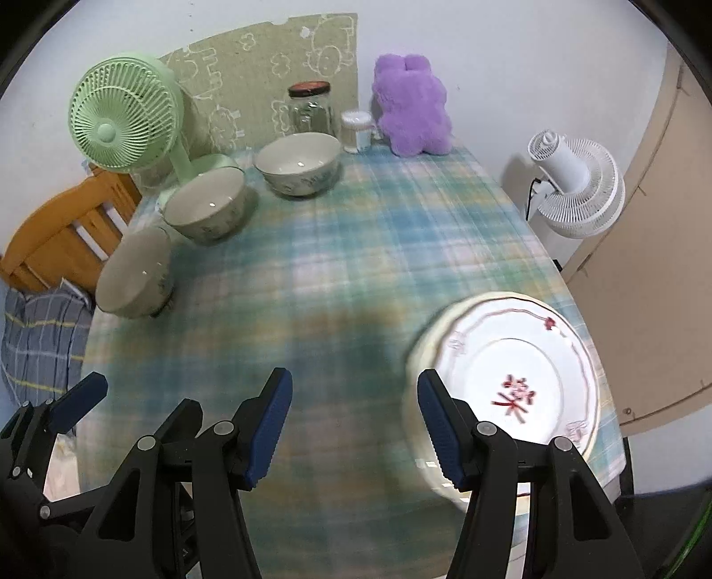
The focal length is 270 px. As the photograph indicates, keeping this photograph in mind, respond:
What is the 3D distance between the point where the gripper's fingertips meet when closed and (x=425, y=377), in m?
0.036

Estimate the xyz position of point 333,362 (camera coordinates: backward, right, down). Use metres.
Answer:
(-0.260, -0.020, 0.056)

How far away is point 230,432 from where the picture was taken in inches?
2.85

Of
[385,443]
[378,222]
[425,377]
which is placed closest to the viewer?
[425,377]

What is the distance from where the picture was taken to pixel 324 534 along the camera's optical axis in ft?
0.575

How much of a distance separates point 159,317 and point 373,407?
0.284 meters

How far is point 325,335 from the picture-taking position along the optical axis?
0.275 metres

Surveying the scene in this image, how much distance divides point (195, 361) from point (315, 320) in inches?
5.64

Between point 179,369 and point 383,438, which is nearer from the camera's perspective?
point 383,438

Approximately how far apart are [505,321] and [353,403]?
6.33 inches

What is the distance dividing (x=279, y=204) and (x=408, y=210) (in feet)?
0.628

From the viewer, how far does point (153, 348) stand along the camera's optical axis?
26.8 centimetres

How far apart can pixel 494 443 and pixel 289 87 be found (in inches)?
20.33

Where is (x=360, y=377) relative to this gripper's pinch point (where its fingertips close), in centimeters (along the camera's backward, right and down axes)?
(-12.3, 0.4, 3.2)

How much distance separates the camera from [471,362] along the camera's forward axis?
0.222 meters

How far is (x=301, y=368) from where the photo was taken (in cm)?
25.8

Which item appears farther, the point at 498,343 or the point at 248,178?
the point at 248,178

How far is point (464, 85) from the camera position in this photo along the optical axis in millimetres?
427

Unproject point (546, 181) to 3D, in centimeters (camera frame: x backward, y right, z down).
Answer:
(-49.5, 46.7, -30.1)

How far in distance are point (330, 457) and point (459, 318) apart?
16.6cm

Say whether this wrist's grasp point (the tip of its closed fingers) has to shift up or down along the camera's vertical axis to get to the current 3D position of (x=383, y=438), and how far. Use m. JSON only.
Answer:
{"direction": "down", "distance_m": 0.081}

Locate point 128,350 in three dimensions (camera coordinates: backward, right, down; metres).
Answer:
(-0.265, -0.295, 0.059)

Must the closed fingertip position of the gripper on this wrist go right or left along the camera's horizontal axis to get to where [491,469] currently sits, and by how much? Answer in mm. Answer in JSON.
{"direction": "right", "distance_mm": 36}

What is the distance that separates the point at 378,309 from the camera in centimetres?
28.9

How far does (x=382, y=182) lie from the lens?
1.326ft

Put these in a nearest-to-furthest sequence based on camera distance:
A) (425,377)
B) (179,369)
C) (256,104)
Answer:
(425,377) < (179,369) < (256,104)
